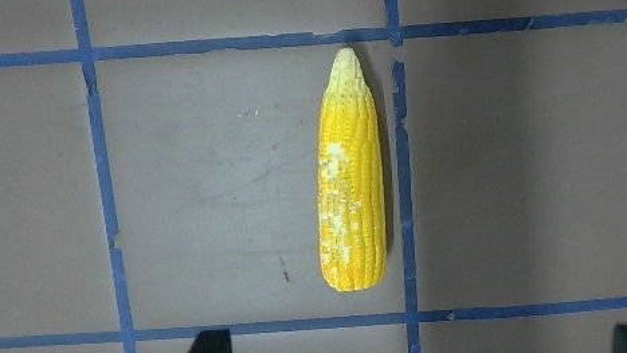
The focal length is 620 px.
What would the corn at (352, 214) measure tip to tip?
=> 19 cm
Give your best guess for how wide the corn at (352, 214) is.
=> 5 cm
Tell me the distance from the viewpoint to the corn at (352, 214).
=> 47 cm
